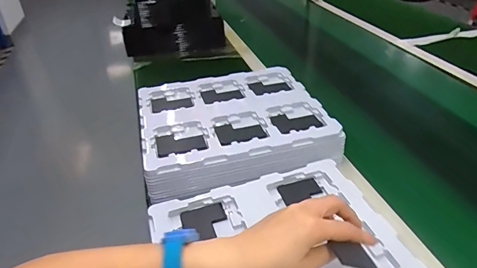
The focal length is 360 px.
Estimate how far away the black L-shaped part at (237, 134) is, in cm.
60.0
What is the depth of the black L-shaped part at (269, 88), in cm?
72.5
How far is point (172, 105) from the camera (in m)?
0.680
